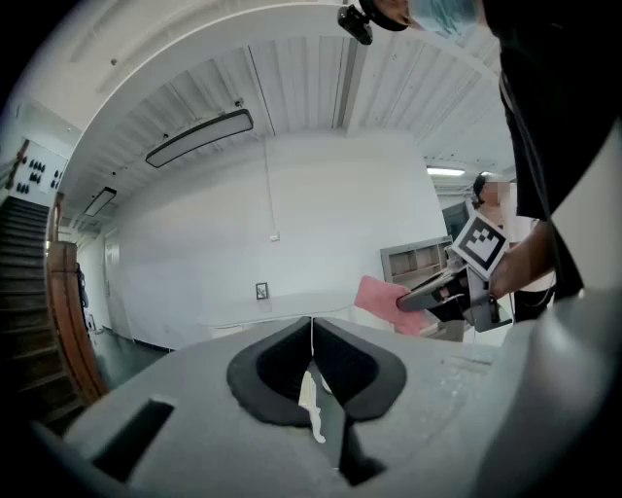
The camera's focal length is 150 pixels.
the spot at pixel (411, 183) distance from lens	1.5 m.
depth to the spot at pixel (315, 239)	1.4 m.
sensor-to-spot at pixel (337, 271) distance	1.4 m.
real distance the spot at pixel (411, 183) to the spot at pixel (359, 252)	1.1 m.
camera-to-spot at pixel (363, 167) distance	1.5 m.
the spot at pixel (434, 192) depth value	1.4 m.
